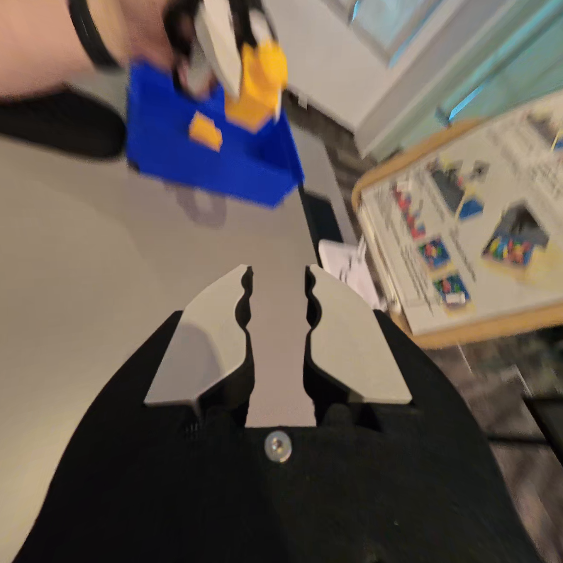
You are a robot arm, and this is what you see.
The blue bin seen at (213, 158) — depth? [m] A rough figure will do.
0.38
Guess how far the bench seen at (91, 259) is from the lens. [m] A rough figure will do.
0.30
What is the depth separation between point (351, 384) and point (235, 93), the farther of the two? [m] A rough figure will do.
0.12
